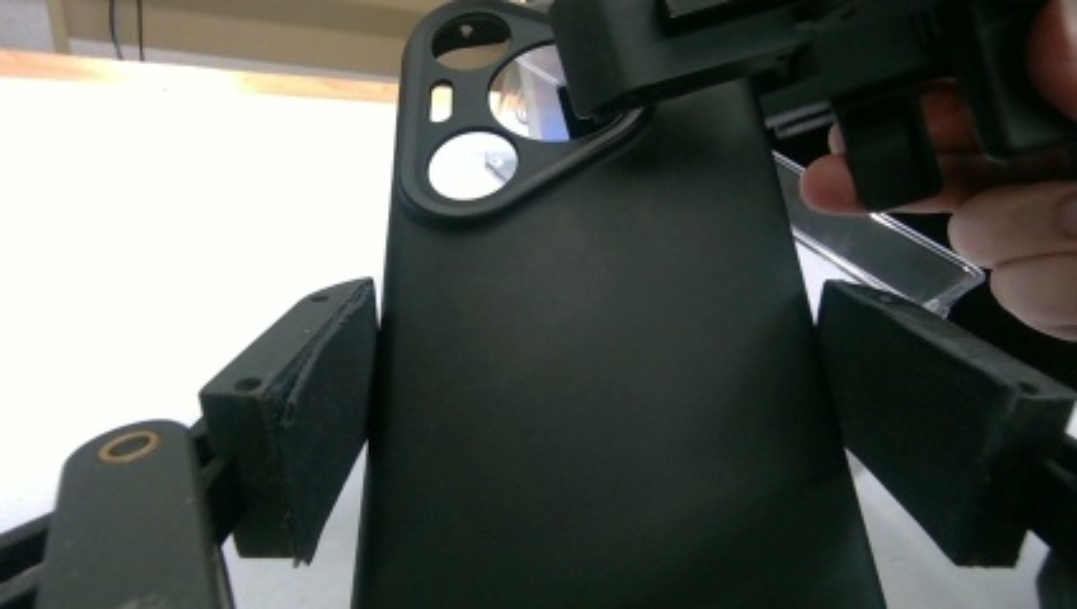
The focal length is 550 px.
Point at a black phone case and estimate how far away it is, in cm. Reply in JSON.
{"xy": [608, 470], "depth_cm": 8.3}
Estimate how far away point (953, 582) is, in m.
0.194
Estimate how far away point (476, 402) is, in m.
0.088
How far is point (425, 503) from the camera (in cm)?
8.3
